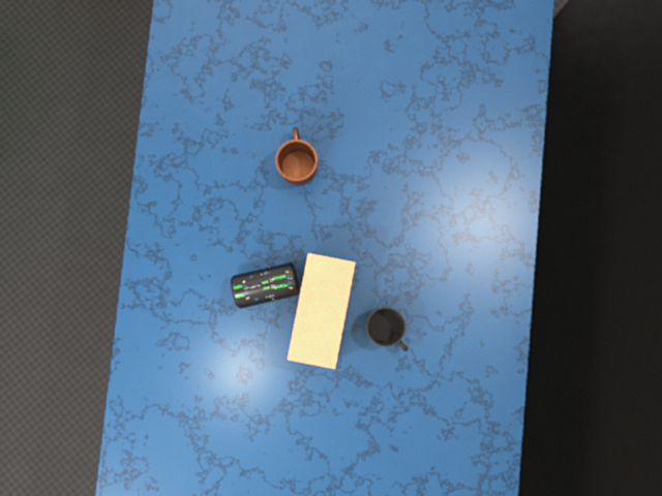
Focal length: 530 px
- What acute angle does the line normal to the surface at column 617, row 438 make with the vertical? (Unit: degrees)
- 90 degrees.
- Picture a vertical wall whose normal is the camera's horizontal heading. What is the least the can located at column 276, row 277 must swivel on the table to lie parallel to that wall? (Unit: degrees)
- 13 degrees.
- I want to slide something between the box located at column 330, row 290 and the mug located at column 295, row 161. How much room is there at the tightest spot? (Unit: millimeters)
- 140 mm.
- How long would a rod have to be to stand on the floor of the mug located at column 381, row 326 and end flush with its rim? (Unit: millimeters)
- 54 mm.
